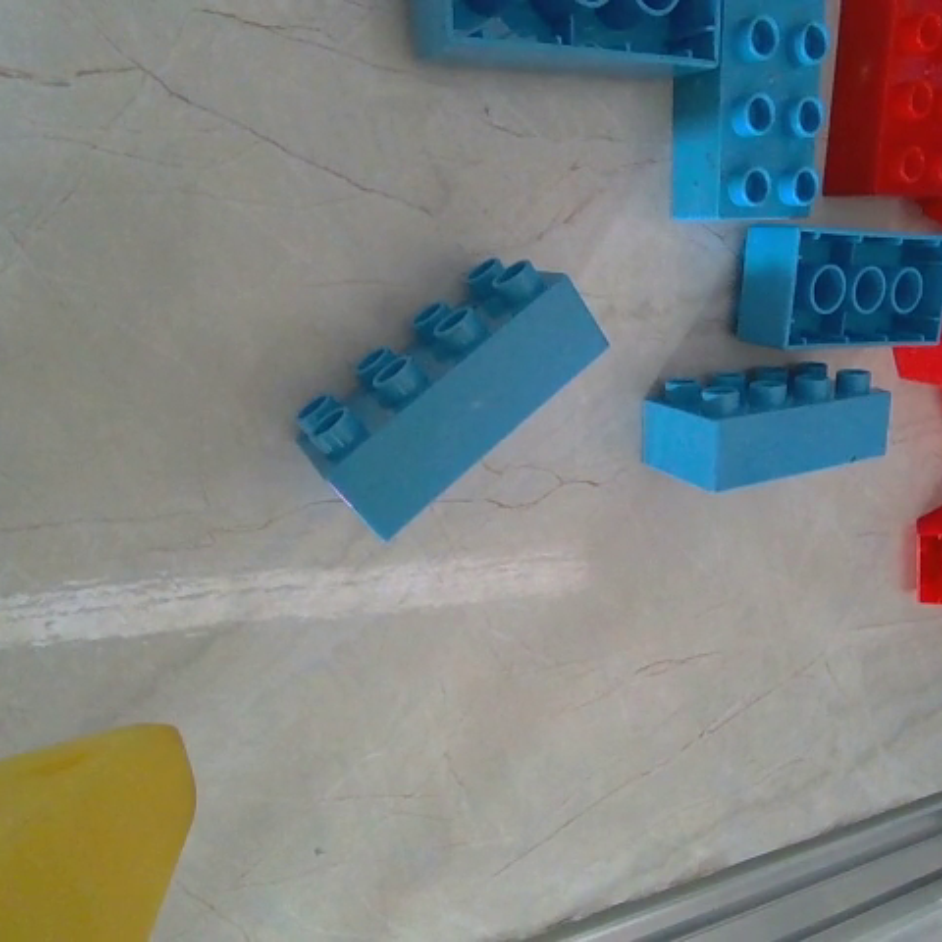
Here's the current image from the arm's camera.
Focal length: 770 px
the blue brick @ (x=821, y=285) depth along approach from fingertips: 145 mm
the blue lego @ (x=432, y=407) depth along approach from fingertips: 73 mm
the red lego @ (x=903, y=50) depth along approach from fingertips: 159 mm
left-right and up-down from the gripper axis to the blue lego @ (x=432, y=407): Left: 27 mm, up: 18 mm
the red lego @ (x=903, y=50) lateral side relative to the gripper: Right
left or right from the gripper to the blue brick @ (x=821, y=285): Right
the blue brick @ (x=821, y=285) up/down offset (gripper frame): Up: 26 mm
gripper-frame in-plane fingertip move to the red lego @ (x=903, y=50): Right: 87 mm, up: 84 mm
